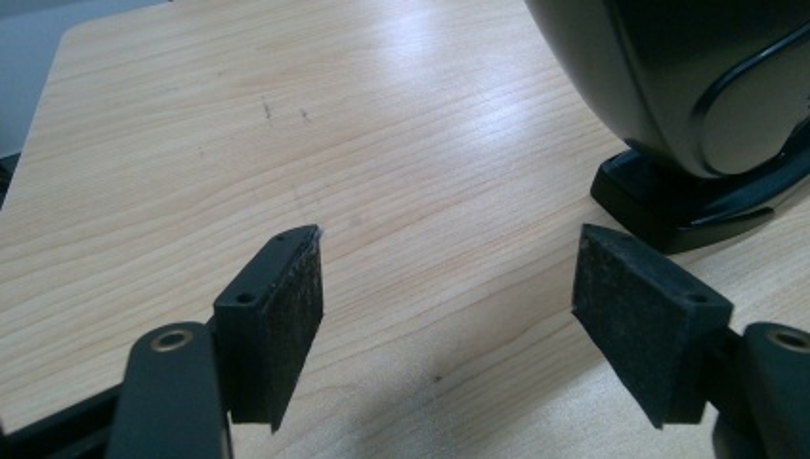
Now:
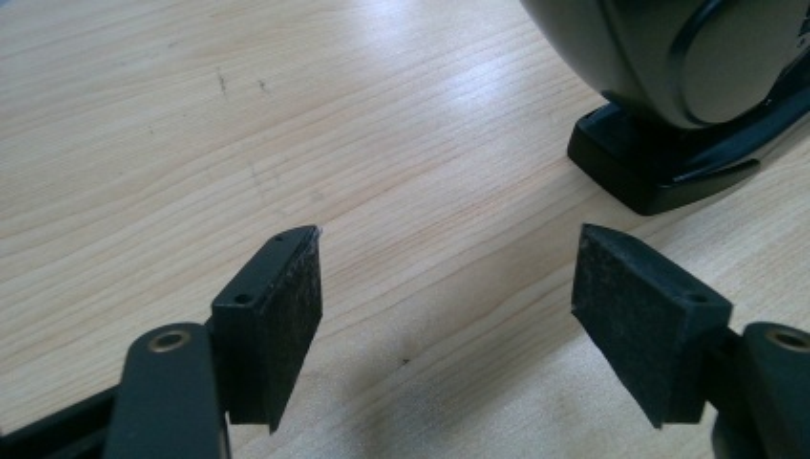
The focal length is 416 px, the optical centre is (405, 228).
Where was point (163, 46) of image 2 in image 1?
[212, 74]
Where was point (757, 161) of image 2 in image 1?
[771, 209]
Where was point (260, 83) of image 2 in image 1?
[303, 112]
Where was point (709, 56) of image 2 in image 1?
[726, 117]
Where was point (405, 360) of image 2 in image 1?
[438, 377]
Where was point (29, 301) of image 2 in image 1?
[90, 303]
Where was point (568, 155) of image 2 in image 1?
[591, 195]
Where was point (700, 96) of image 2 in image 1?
[717, 150]
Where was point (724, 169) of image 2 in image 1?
[740, 215]
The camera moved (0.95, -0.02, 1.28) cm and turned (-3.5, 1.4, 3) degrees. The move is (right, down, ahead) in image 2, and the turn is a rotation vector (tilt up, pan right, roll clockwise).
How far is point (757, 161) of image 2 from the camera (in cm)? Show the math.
Match in image 1: (771, 209)
Lens distortion: small
Without the rotation = (771, 209) rotated by (3.5, -1.4, -3) degrees = (753, 165)
Parallax in x = 753 − 757 = -4 px, too small to triangulate
Depth by eye ≈ 15.2 cm
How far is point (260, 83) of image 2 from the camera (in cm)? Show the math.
Match in image 1: (303, 112)
Lens distortion: small
Without the rotation = (303, 112) rotated by (3.5, -1.4, -3) degrees = (283, 89)
Parallax in x = 283 − 260 = 23 px
Pixels from centre = 283 − 405 = -122 px
Depth = (focal length × move right − pixels from centre × move ahead) / parallax = (416 × 0.95 − (-122) × 1.28) / 23 = (395.2 − (-156.16)) / 23 = 551.36 / 23 = 24.0 cm
